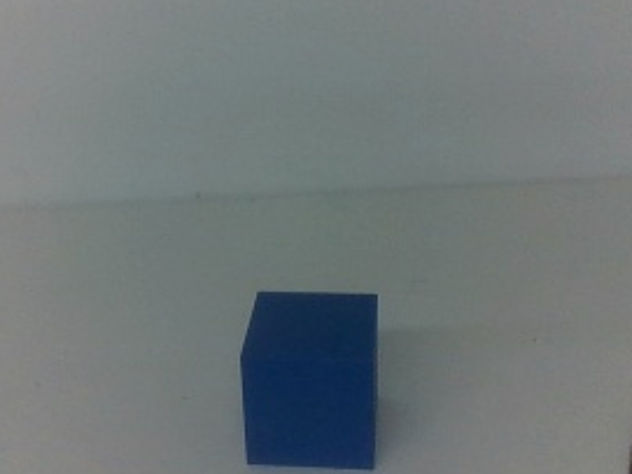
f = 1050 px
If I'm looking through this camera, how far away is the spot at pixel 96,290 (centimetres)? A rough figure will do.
That's 55 centimetres.

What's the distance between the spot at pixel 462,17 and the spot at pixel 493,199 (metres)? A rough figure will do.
Close to 0.11 metres.

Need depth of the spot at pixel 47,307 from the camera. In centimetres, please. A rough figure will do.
53 centimetres from the camera.

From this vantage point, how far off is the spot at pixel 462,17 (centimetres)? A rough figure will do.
60 centimetres or so.

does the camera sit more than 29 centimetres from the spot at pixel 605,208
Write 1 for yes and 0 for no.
1

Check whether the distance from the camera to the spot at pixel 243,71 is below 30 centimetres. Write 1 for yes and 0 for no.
0

